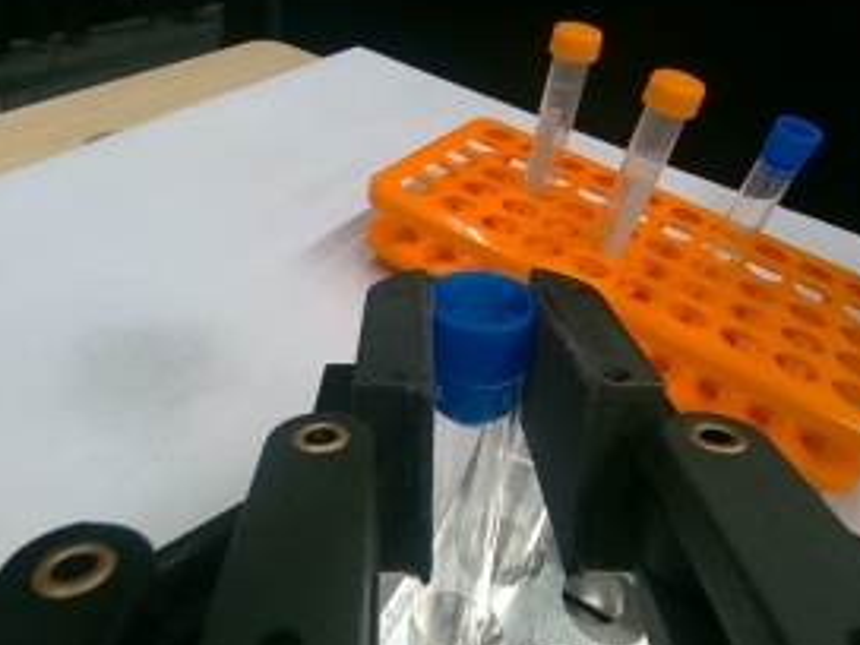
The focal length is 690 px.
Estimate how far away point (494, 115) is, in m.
0.536
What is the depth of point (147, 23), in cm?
235.3
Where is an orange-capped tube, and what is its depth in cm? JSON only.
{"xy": [573, 39], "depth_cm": 29.0}
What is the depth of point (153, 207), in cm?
35.7
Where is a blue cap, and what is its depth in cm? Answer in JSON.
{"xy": [482, 298], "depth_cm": 10.1}
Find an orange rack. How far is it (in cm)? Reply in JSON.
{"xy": [769, 339], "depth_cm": 28.0}
